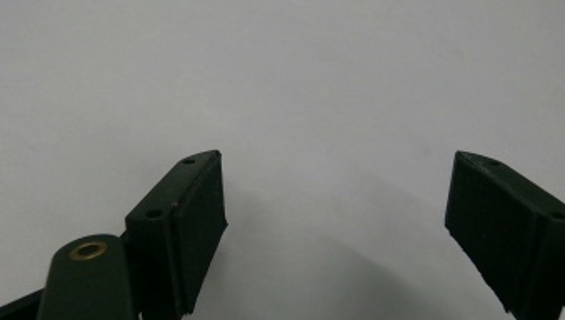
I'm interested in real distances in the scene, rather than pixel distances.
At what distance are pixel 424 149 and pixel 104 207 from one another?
12.0 cm

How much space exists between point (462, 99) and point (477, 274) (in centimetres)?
9.2

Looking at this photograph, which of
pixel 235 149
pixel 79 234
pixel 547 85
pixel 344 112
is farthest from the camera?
pixel 547 85

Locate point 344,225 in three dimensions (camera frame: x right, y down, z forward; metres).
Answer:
(0.021, 0.022, 0.120)

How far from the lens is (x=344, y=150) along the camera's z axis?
5.48 inches

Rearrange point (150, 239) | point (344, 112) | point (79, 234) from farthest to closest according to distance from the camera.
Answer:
point (344, 112), point (79, 234), point (150, 239)

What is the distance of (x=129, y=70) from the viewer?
141mm

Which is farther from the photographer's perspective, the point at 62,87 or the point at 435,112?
the point at 435,112

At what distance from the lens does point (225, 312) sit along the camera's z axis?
0.097 metres

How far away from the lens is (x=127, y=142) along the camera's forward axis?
0.400 ft

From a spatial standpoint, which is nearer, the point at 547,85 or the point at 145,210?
the point at 145,210

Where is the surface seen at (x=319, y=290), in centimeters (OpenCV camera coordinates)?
(1.1, 3.8, 10.5)

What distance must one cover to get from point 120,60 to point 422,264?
0.133 metres

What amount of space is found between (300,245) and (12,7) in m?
0.145

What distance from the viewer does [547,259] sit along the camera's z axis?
63 mm

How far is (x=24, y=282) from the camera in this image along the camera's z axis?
9.3cm

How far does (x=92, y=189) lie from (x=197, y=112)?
44 millimetres

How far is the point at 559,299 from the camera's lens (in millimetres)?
64

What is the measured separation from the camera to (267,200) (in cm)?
11.9

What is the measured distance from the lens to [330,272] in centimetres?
10.9

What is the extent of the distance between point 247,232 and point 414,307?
0.183 feet

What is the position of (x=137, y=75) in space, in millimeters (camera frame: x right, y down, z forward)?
(-54, -32, 140)

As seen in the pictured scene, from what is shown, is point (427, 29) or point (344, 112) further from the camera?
point (427, 29)
